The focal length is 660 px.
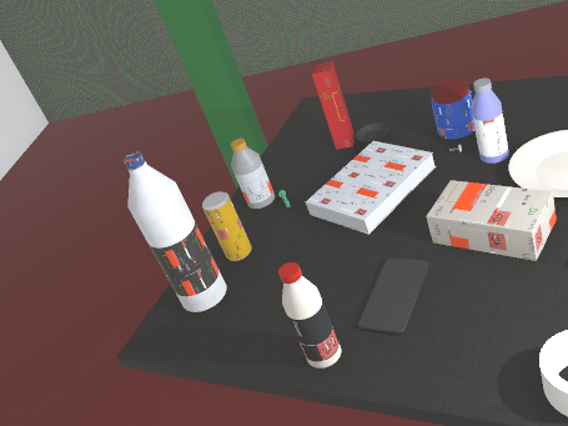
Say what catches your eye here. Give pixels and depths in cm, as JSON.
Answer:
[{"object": "box", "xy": [333, 105], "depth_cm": 140.9}, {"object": "bottle", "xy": [308, 317], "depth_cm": 93.7}, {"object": "book", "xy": [371, 186], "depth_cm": 126.5}]

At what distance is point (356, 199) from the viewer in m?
1.248

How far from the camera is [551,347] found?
2.763 feet

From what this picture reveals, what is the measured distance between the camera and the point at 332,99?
1400 millimetres

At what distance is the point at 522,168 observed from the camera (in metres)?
1.199

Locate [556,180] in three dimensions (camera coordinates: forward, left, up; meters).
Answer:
(1.157, -0.476, 0.057)

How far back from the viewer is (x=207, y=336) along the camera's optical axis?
112.9 centimetres

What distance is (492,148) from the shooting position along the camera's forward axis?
4.062ft

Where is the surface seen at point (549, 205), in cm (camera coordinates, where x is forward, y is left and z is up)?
(104.9, -42.1, 1.2)

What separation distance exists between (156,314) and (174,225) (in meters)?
0.221

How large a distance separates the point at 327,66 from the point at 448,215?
463mm

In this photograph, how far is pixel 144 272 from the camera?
283.8 cm

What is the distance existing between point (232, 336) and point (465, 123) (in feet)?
2.090

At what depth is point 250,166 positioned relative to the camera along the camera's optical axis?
1331 mm
